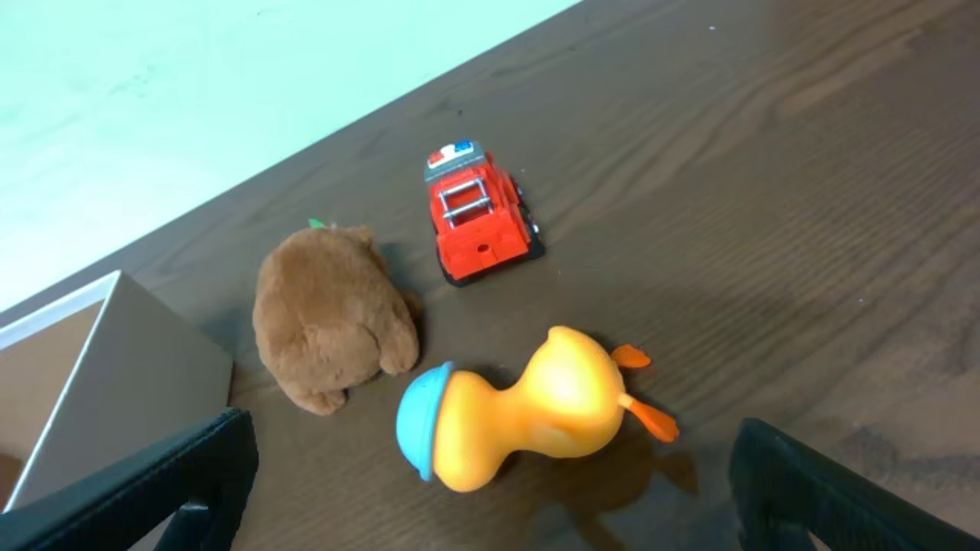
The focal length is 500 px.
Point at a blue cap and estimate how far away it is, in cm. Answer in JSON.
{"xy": [418, 421], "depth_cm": 21.4}
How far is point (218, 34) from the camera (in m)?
0.50
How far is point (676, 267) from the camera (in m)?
0.28
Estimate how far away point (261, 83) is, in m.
0.54
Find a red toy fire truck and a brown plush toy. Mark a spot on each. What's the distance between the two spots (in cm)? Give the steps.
Red toy fire truck: pixel (478, 230), depth ≈ 28.4 cm
Brown plush toy: pixel (331, 312), depth ≈ 26.1 cm
Offset in the image plane ≈ 8.9 cm
Depth offset = 28.4 - 26.1 = 2.3 cm
Straight-line distance = √(offset in the image plane² + depth offset²) = √(8.9² + 2.3²) = 9.2 cm
